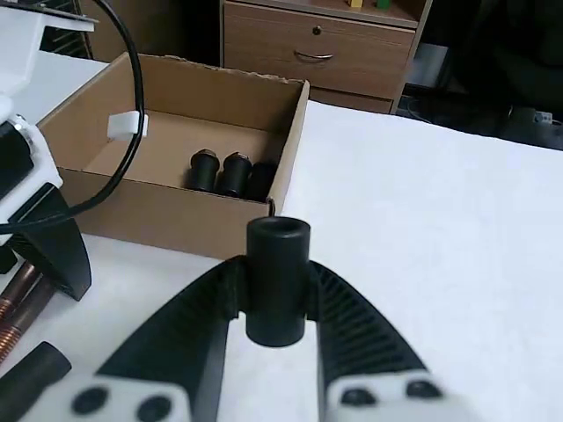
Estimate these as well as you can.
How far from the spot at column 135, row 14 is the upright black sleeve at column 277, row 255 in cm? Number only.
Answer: 140.5
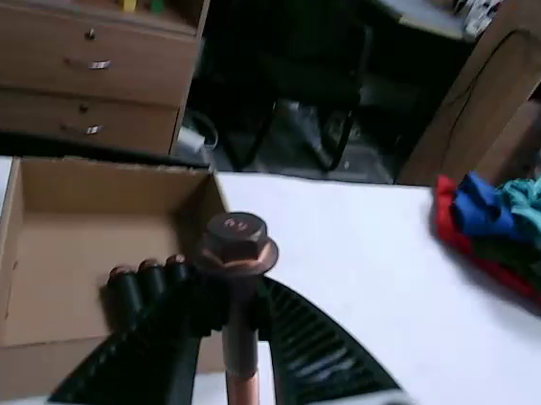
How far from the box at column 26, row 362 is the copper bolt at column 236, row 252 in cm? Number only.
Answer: 16.6
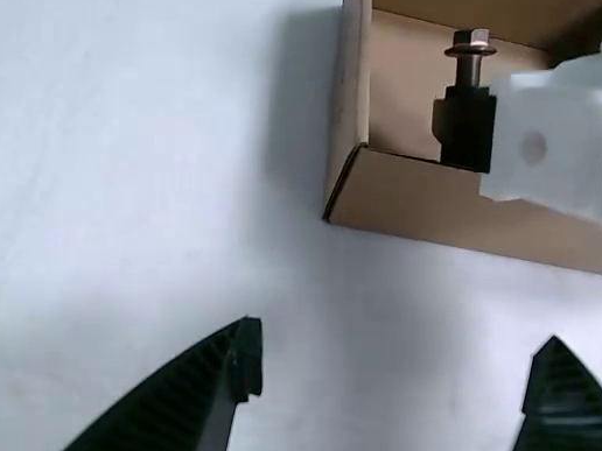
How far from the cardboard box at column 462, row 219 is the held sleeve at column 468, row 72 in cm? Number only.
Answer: 6.1
